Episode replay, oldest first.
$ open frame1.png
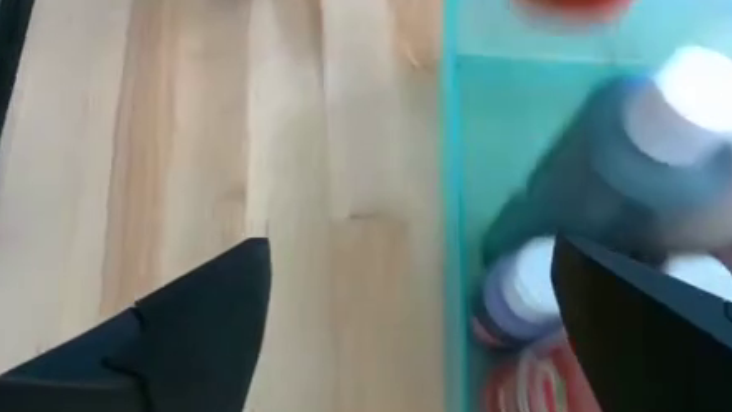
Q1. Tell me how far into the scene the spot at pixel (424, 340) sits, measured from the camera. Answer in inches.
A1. 10.9 in

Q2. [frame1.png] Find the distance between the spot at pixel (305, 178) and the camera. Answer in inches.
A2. 12.1 in

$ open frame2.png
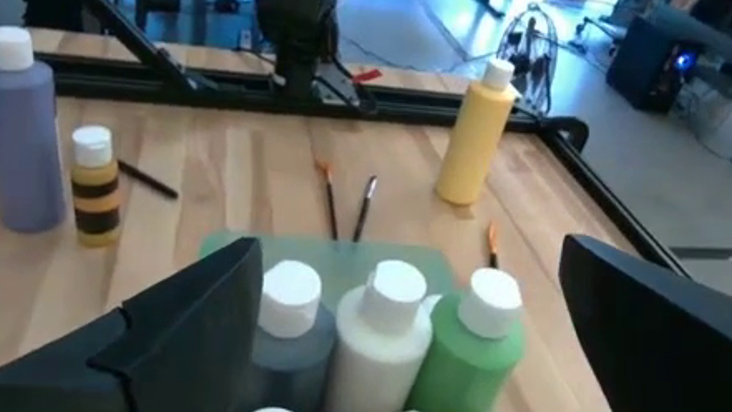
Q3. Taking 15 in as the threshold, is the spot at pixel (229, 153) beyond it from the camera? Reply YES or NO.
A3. YES

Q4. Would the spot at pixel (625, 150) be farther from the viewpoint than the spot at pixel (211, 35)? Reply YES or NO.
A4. YES

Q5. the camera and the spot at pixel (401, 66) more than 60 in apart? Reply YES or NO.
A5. YES

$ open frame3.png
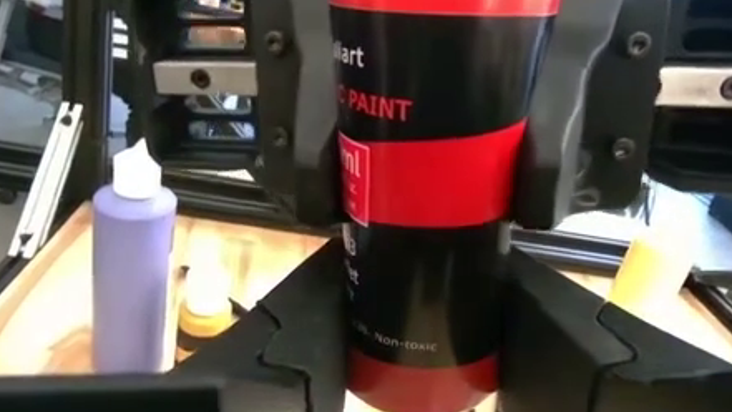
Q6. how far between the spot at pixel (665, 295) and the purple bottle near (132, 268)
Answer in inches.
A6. 16.4 in

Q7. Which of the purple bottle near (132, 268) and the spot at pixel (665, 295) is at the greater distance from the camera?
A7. The spot at pixel (665, 295)

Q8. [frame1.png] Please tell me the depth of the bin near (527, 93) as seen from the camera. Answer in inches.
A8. 13.2 in

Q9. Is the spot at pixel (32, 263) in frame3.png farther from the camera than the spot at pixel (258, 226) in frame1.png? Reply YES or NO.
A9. YES

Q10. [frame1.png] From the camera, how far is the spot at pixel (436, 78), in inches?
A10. 13.3 in

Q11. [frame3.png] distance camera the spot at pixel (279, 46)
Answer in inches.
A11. 5.0 in

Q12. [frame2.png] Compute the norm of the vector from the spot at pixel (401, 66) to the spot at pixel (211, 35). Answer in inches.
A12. 42.2 in

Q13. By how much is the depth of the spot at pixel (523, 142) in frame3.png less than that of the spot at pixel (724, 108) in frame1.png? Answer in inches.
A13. 2.5 in

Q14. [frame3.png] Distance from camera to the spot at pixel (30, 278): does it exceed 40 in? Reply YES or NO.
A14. NO

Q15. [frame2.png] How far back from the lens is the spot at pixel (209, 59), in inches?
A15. 30.1 in

